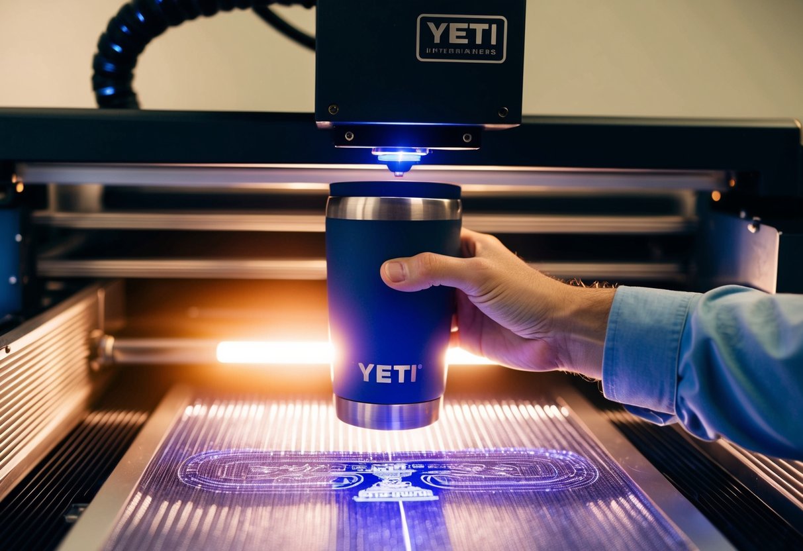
What depth would a depth sensor at the camera report for the navy blue tumbler at (384, 314)? Give it in cm. No need to be exact. Just the number.
69
What depth would a depth sensor at the camera report for pixel (145, 469)? Give it in cm. No need to be exact. Just the number.
75
What depth would a depth sensor at the camera report for the aluminum rail at (317, 220)? Give it in cm. No need to be exact. Just the number.
94
What depth would a depth sensor at the camera report for the silver metal slat at (359, 173)? Give it in cm. No need to be exact. Just the number.
84
What depth would a depth sensor at the camera report for the rolled shirt cuff at (644, 347)? Give it in cm. No need to be exact. Just the number.
75
What depth would a depth sensor at the camera report for pixel (152, 246)? Give it in cm. No need to be exact. Just the number.
101
Say the depth of pixel (648, 207). Give it in cm. No need to be exact. Just the number.
103
Let me know the depth of pixel (377, 90). Give it in cm. No need to be exact. Just the number.
69
